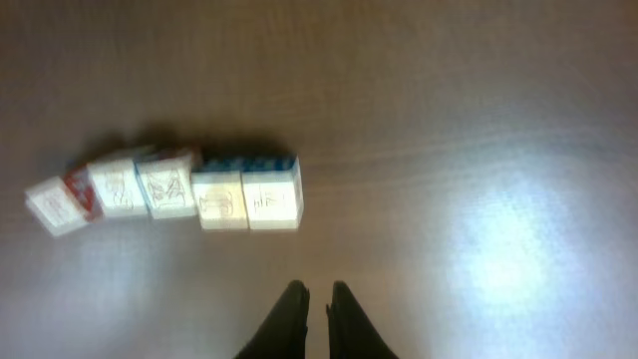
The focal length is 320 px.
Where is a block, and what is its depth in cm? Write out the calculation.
Position in the image: (217, 192)
Opposite edges: (216, 160), (221, 229)
Size in the image = sqrt((221 - 216)^2 + (229 - 160)^2) = 69 px
Actual size: about 4.1 cm
Distance from the camera = focal length * actual size / size in the image = 320 * 4.1 / 69 = 19.0 cm
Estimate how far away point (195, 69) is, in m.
0.186
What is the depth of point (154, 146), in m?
0.207
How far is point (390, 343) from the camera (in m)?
0.255
